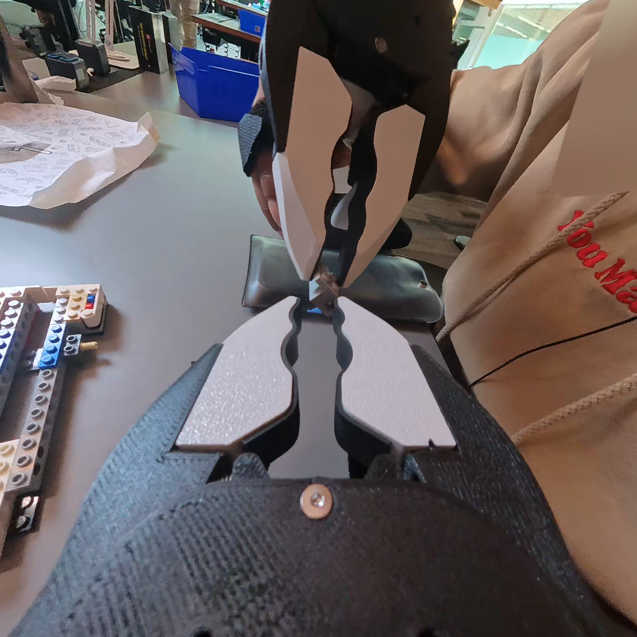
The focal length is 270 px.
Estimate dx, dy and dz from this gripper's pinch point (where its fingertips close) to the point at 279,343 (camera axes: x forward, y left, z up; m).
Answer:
(-0.049, 0.013, -0.018)

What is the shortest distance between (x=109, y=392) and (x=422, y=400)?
7.44 inches

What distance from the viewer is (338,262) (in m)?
0.14

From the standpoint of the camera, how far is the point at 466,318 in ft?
0.82

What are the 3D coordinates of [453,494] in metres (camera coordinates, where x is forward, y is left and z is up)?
(0.055, -0.028, -0.036)

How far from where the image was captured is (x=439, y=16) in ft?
0.40

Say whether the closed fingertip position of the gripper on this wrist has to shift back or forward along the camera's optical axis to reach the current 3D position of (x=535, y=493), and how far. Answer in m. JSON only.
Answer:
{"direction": "back", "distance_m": 0.089}

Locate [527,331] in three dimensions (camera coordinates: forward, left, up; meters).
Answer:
(0.201, -0.157, -0.010)

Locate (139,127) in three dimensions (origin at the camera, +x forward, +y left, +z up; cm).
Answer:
(37.8, 25.3, 27.0)

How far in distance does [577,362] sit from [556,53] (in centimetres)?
24.7

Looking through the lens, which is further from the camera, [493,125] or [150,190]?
[150,190]

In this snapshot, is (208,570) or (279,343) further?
(279,343)

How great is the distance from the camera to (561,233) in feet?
0.62

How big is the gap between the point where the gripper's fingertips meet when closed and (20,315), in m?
0.20

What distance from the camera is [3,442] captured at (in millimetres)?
142

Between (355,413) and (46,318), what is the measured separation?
0.784 ft

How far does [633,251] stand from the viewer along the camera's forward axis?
0.16 m

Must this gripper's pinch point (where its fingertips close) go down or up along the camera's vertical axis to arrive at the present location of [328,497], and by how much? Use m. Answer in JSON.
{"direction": "down", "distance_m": 0.043}

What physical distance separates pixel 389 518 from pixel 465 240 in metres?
2.59

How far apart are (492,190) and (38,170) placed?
503 millimetres

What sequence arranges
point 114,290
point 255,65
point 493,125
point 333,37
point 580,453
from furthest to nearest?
point 255,65, point 493,125, point 114,290, point 580,453, point 333,37

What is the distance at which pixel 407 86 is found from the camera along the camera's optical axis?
5.10 inches

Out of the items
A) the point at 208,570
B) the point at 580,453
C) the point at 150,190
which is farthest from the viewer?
the point at 150,190

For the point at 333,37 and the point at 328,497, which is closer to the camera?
the point at 328,497

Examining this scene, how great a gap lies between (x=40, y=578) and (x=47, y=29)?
3.132ft

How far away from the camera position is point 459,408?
7.3cm

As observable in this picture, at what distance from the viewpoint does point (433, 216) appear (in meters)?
2.50
